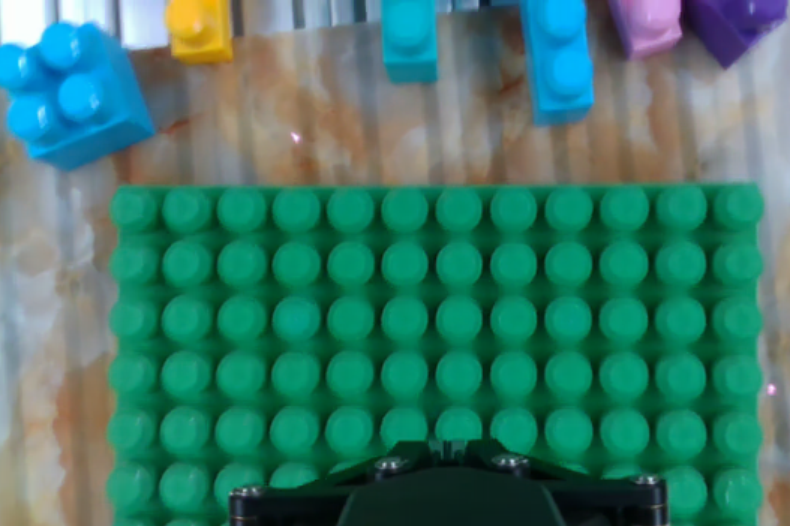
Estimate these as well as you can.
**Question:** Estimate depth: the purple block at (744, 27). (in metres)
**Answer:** I'd estimate 0.390 m.

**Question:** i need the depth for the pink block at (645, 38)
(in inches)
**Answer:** I'd say 16.1 in.

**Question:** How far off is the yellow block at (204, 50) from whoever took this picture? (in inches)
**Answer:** About 16.5 in from the camera.

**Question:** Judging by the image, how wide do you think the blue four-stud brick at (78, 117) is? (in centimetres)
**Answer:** I'd estimate 7.6 cm.

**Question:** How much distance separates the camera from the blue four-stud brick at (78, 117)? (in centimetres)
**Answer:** Close to 38.8 cm.

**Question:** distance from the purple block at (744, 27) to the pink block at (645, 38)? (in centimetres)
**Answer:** It's about 5.5 cm.

